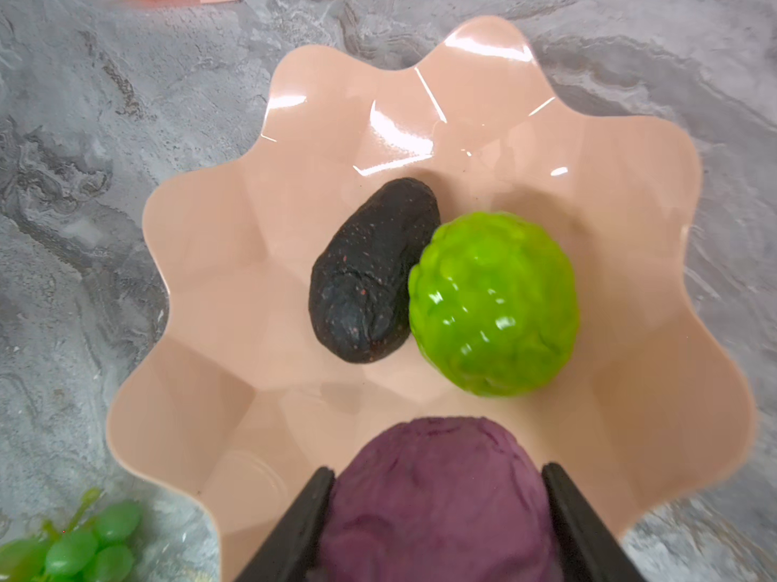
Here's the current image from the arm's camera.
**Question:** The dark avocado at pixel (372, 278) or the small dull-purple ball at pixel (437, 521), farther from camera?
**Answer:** dark avocado

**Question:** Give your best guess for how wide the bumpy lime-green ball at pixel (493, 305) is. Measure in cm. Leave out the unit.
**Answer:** 6.7

